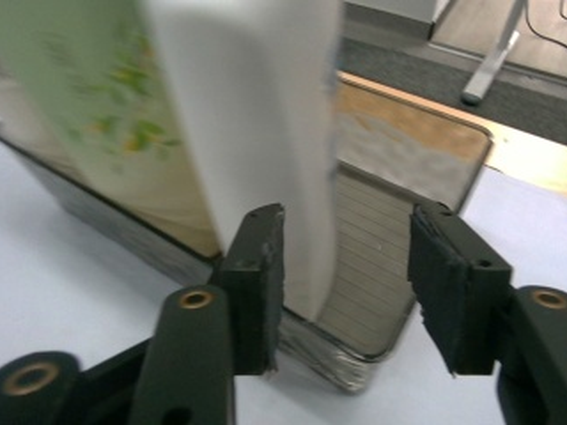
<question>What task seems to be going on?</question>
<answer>Handling items in a clear container</answer>
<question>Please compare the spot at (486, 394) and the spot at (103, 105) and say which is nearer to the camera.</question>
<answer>the spot at (103, 105)</answer>
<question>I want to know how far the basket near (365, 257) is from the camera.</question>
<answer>around 25.6 centimeters</answer>
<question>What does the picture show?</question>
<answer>A black two-fingered gripper is over a clear plastic bin holding a white item and a green package with a leafy print, on a pale surface.</answer>
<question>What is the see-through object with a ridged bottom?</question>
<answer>A clear plastic bin</answer>
